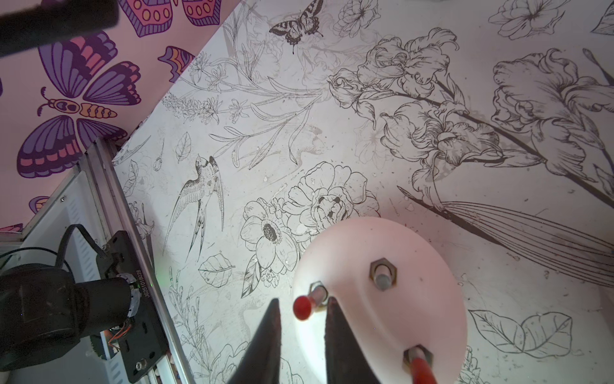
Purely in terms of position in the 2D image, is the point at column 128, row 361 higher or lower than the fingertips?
lower

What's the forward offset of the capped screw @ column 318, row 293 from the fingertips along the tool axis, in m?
0.02 m

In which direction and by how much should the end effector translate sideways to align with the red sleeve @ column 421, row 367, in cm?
right by 5 cm

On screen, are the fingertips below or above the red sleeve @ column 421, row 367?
above

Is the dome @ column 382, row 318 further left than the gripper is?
no

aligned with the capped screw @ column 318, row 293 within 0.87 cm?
no

